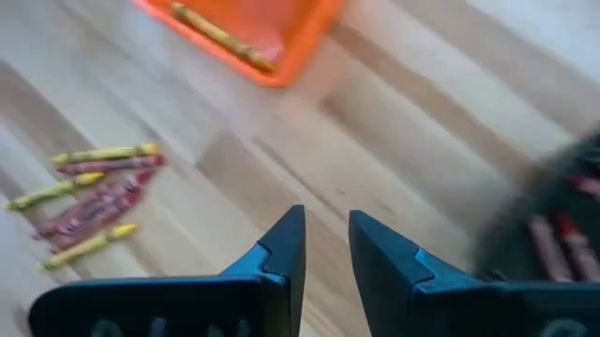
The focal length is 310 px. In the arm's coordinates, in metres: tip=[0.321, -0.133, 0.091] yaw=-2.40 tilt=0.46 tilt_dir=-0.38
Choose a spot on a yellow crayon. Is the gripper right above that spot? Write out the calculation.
Yellow crayon: at (220, 35)
Spot straight below the gripper: (351, 203)
Gap right in the picture ≈ -0.092 m
Gap up in the picture ≈ 0.121 m
Picture right, in the arm's axes = (cos(yaw), sin(yaw)) = (cos(-2.40), sin(-2.40)) = (-0.737, -0.675)
Picture up, in the arm's axes = (-sin(yaw), cos(yaw)) = (0.675, -0.737)
Move = gap right × picture right + gap up × picture up = -0.092 × (-0.737, -0.675) + 0.121 × (0.675, -0.737) = (0.149, -0.027) m
New position = tip + move = (0.321, -0.133) + (0.149, -0.027) = (0.470, -0.160) m
Distance to move = √(0.149² + (-0.027)²) = 0.151 m
Lined up (within 0.02 m)? 0.151 ≥ 0.02, so no
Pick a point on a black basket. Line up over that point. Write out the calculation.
Black basket: at (553, 225)
Spot straight below the gripper: (351, 203)
Gap right in the picture ≈ 0.123 m
Gap up in the picture ≈ -0.011 m
Picture right, in the arm's axes = (cos(yaw), sin(yaw)) = (cos(-2.40), sin(-2.40)) = (-0.737, -0.675)
Picture up, in the arm's axes = (-sin(yaw), cos(yaw)) = (0.675, -0.737)
Move = gap right × picture right + gap up × picture up = 0.123 × (-0.737, -0.675) + (-0.011) × (0.675, -0.737) = (-0.098, -0.075) m
New position = tip + move = (0.321, -0.133) + (-0.098, -0.075) = (0.223, -0.208) m
Distance to move = √((-0.098)² + (-0.075)²) = 0.123 m
Already lined up (within 0.02 m)? 0.123 ≥ 0.02, so no
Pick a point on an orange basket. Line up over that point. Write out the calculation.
Orange basket: at (253, 37)
Spot straight below the gripper: (351, 203)
Gap right in the picture ≈ -0.069 m
Gap up in the picture ≈ 0.120 m
Picture right, in the arm's axes = (cos(yaw), sin(yaw)) = (cos(-2.40), sin(-2.40)) = (-0.737, -0.675)
Picture up, in the arm's axes = (-sin(yaw), cos(yaw)) = (0.675, -0.737)
Move = gap right × picture right + gap up × picture up = -0.069 × (-0.737, -0.675) + 0.120 × (0.675, -0.737) = (0.132, -0.042) m
New position = tip + move = (0.321, -0.133) + (0.132, -0.042) = (0.453, -0.175) m
Distance to move = √(0.132² + (-0.042)²) = 0.139 m
Already lined up (within 0.02 m)? 0.139 ≥ 0.02, so no
